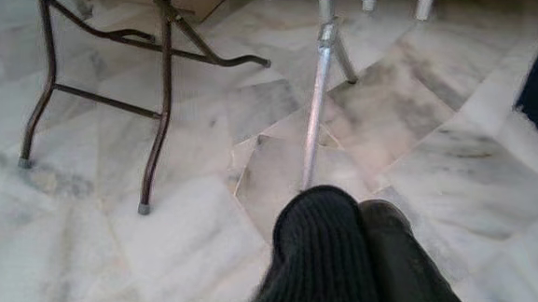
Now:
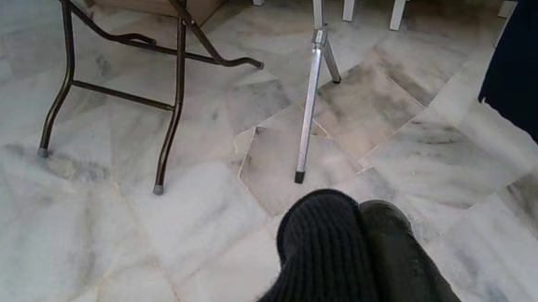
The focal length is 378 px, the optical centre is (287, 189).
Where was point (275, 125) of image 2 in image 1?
[279, 133]
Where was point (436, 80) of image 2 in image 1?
[470, 80]
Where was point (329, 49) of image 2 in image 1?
[341, 46]
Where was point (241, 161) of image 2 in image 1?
[239, 176]
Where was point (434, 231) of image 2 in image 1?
[462, 268]
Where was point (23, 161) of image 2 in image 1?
[4, 173]
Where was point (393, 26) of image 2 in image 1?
[419, 16]
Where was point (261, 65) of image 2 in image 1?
[268, 63]
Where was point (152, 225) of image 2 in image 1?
[134, 251]
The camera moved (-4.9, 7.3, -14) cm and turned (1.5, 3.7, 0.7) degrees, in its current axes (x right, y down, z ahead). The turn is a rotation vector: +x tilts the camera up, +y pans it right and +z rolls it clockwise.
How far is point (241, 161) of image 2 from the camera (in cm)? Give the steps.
Same point in image 1: (239, 176)
Lens distortion: small
Corrected for the turn = (239, 176) rotated by (-1.5, -3.7, -0.7) degrees = (214, 187)
Shift in x = 214 - 241 = -27 px
Pixels from centre = 214 - 287 = -73 px
Depth = (focal length · move right - pixels from centre · move ahead) / shift = (378 · (-4.9) - (-73) · (-14)) / (-27) = (-1852.2 - 1022) / (-27) = -2874.2 / (-27) = 106.5 cm
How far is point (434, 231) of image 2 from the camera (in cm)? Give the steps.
Same point in image 1: (462, 268)
Lens distortion: small
Corrected for the turn = (462, 268) rotated by (-1.5, -3.7, -0.7) degrees = (435, 274)
Shift in y = 274 - 231 = 43 px
Pixels from centre = 274 - 189 = 85 px
Depth = (focal length · move down - pixels from centre · move ahead) / shift = (378 · 7.3 - 85 · (-14)) / 43 = (2759.4 - (-1190)) / 43 = 3949.4 / 43 = 91.8 cm
